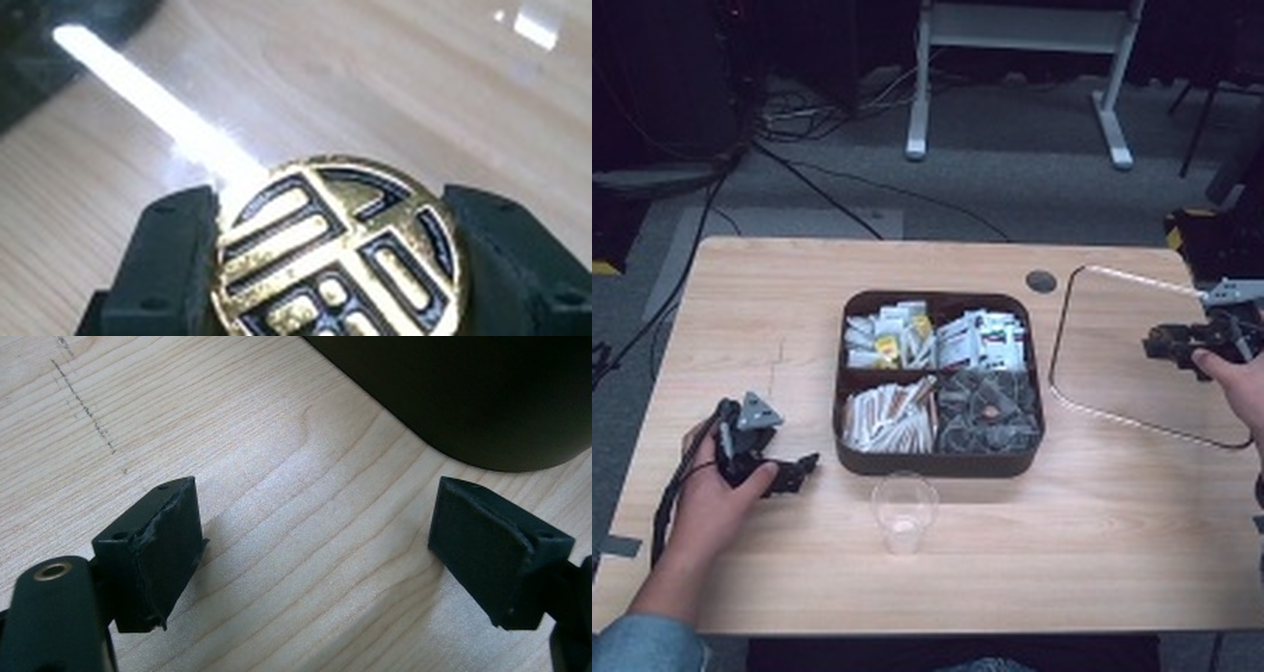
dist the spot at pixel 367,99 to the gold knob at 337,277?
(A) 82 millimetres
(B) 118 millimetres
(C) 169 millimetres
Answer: (C)
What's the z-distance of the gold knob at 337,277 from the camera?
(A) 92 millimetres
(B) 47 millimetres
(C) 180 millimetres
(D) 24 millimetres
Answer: (A)
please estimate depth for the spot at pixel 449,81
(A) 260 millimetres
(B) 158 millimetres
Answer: (A)
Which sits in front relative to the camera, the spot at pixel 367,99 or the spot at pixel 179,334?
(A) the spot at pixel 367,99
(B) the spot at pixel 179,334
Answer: (B)
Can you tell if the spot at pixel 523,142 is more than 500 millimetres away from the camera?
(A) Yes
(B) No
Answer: (B)
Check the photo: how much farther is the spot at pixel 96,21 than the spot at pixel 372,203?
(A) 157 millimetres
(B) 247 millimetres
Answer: (A)
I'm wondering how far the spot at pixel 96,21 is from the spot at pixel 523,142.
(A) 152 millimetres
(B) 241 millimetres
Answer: (A)
